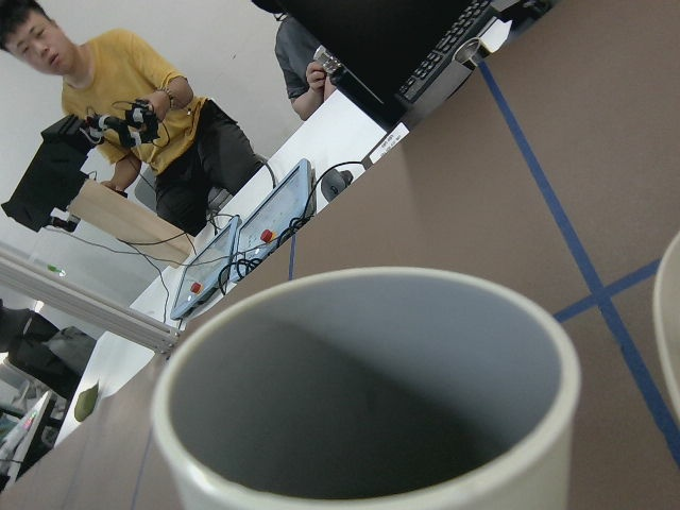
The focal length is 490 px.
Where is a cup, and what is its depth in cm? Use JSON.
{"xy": [371, 284], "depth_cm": 14.1}
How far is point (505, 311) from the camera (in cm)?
12.3
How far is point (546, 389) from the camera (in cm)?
11.0
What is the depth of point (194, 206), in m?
2.01
